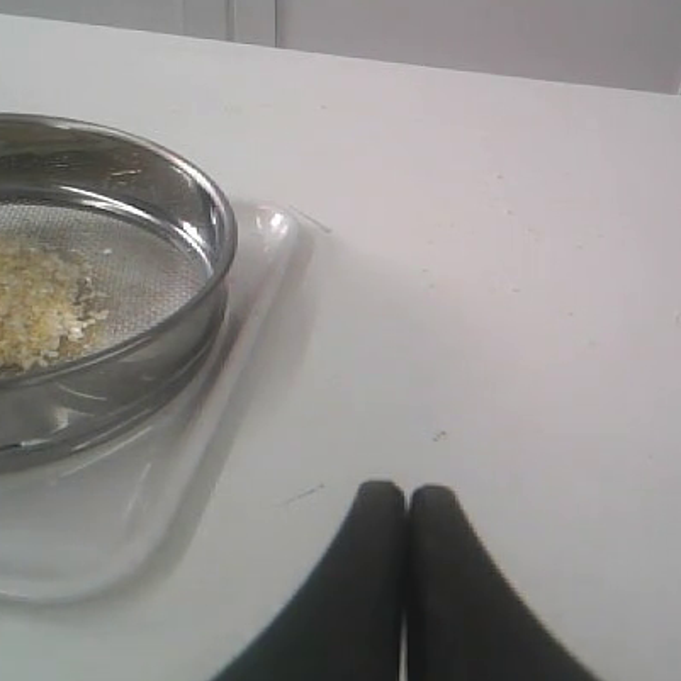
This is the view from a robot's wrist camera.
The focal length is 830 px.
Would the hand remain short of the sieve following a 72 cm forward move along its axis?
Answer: no
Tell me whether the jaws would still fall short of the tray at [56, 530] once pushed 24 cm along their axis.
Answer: no
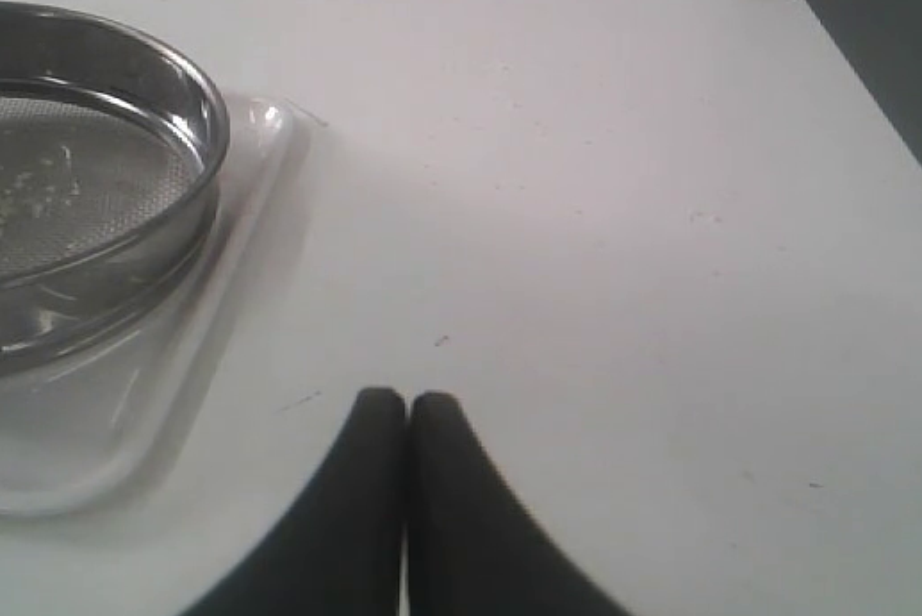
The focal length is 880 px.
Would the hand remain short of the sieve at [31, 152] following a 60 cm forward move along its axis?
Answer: no
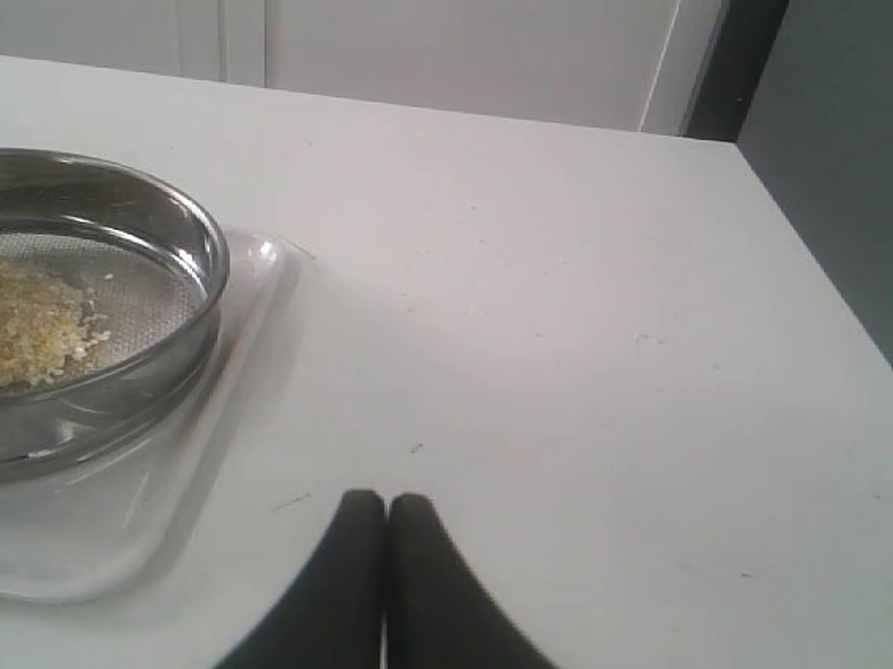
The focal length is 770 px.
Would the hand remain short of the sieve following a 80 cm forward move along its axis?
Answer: no
